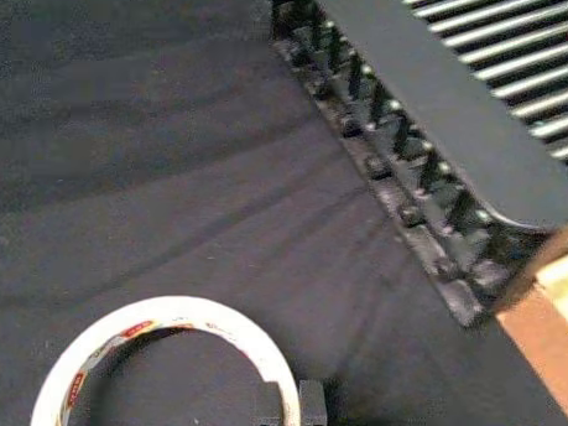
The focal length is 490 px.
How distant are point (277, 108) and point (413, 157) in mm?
91

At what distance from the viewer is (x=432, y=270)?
8.63 inches

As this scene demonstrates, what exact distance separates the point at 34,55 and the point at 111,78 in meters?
0.07

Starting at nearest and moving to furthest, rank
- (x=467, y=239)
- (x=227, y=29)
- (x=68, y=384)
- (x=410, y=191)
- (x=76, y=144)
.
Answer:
(x=68, y=384), (x=467, y=239), (x=410, y=191), (x=76, y=144), (x=227, y=29)

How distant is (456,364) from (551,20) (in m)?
0.24

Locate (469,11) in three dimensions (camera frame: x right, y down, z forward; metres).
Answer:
(0.121, -0.131, 0.328)

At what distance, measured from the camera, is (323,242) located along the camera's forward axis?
0.23 metres

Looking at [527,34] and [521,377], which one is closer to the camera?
[521,377]

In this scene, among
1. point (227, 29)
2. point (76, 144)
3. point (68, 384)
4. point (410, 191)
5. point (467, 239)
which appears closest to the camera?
point (68, 384)

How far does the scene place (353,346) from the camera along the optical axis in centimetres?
20.4

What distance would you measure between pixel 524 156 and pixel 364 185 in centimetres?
11.0

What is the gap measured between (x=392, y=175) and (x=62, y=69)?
0.22 metres

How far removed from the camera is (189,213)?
0.809 feet

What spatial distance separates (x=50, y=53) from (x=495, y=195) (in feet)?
0.99

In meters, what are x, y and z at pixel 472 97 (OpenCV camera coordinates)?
(0.061, -0.037, 0.162)

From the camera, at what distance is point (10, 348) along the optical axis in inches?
8.20

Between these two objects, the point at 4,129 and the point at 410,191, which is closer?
the point at 410,191

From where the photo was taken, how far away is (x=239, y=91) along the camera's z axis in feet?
0.97

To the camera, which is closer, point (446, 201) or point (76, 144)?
point (446, 201)

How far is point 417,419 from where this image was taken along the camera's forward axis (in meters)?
0.19

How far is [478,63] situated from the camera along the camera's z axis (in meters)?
0.29

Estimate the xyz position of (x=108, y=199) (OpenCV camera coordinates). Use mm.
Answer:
(-92, -7, 254)

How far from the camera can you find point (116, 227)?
0.24m
